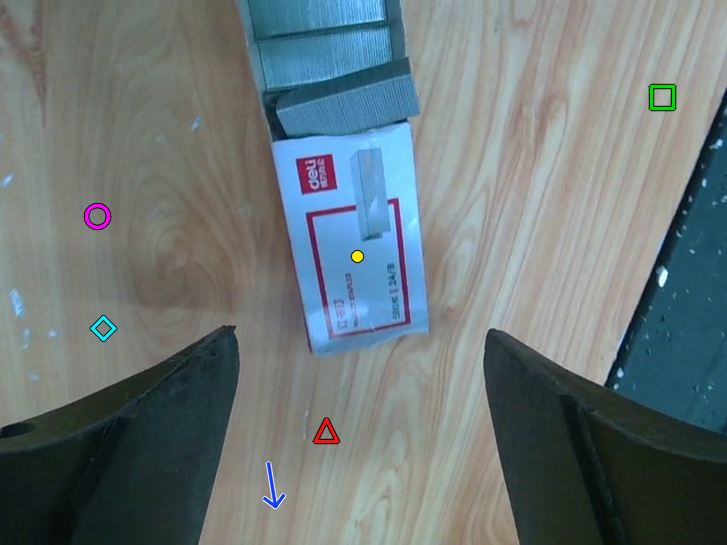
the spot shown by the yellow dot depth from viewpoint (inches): 5.7
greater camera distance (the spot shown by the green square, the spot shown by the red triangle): spot shown by the red triangle
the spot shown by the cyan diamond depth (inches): 6.1
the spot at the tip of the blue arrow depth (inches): 7.8
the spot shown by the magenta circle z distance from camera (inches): 5.6
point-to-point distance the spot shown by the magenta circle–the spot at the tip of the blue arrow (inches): 5.1
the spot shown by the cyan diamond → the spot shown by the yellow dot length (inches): 3.3
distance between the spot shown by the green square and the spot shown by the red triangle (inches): 6.3
